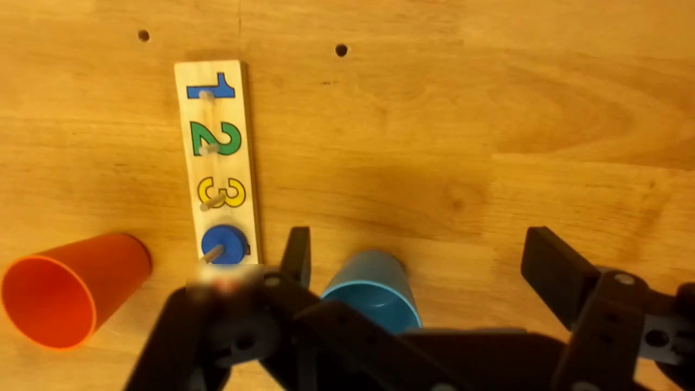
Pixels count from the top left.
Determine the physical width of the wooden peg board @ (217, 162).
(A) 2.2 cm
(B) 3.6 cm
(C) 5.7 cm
C

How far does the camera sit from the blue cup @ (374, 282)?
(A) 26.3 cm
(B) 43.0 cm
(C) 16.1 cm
A

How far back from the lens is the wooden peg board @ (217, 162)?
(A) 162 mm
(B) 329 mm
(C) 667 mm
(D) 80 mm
B

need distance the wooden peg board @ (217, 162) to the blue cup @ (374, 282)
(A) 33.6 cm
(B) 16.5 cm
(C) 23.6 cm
B

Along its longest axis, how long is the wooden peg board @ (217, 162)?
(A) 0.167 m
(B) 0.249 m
A

